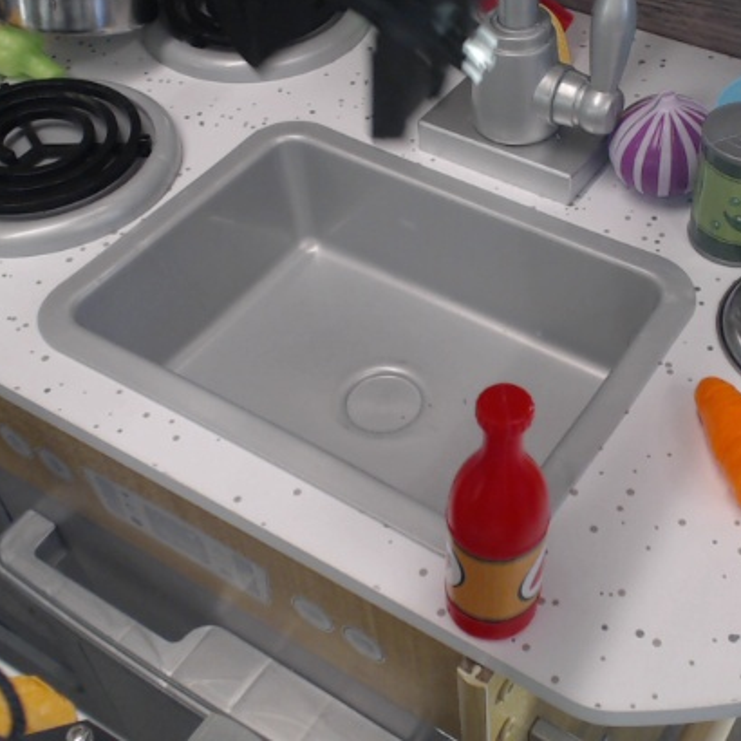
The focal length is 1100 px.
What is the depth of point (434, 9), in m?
0.293
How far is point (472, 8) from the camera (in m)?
0.282
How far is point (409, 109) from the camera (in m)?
0.316
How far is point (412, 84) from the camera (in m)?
0.305
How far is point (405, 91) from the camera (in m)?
0.307
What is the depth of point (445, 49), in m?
0.300
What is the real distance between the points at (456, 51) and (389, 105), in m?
0.030
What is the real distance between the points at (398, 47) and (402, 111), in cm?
2.5
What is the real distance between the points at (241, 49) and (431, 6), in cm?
7.8
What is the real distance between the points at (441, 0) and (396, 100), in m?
0.033
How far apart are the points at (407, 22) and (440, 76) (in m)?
0.040
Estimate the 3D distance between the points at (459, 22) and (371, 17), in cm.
3.0
